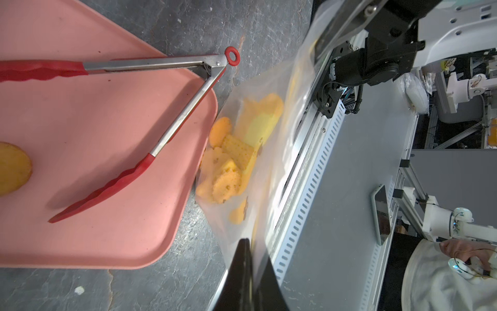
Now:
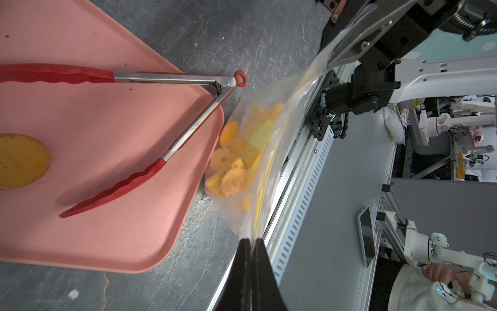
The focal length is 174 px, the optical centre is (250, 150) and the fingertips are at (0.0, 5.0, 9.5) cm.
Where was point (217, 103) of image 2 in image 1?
[207, 86]
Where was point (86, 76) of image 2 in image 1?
[52, 70]
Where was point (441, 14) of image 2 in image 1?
out of view
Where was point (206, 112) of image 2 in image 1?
[195, 98]
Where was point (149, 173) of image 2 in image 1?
[138, 170]
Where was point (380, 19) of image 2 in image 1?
out of view
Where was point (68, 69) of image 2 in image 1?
[28, 65]
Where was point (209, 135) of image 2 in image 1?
[203, 123]
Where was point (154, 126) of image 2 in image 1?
[140, 119]
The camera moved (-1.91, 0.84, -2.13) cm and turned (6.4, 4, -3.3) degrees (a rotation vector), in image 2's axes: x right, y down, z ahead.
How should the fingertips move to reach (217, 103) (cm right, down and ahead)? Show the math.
Match in image 1: (207, 86)
Lens distortion: small
Corrected for the turn = (207, 86) rotated by (-6.4, -4, 3.3) degrees = (199, 104)
Parallax in x = 199 - 217 = -18 px
Pixels from centre = 199 - 250 = -51 px
Depth = (focal length · move right - pixels from centre · move ahead) / parallax = (174 · (-1.91) - (-51) · (-2.13)) / (-18) = (-332.34 - 108.63) / (-18) = -440.97 / (-18) = 24.5 cm
Right of the camera ≈ -4.6 cm
Down from the camera ≈ -6.3 cm
From the fingertips = (right, down, depth) - fingertips = (-4.6, -6.3, 24.5) - (0.0, 5.0, 9.5) = (-4.6, -11.3, 15.0) cm
Would closing now pinch that exact spot? no
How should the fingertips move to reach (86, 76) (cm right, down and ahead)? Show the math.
Match in image 1: (52, 70)
Lens distortion: small
Corrected for the turn = (52, 70) rotated by (-6.4, -4, 3.3) degrees = (38, 75)
Parallax in x = 38 - 86 = -48 px
Pixels from centre = 38 - 250 = -212 px
Depth = (focal length · move right - pixels from centre · move ahead) / parallax = (174 · (-1.91) - (-212) · (-2.13)) / (-48) = (-332.34 - 451.56) / (-48) = -783.9 / (-48) = 16.3 cm
Right of the camera ≈ -15.4 cm
Down from the camera ≈ -6.5 cm
From the fingertips = (right, down, depth) - fingertips = (-15.4, -6.5, 16.3) - (0.0, 5.0, 9.5) = (-15.4, -11.5, 6.8) cm
Would closing now pinch that exact spot? no
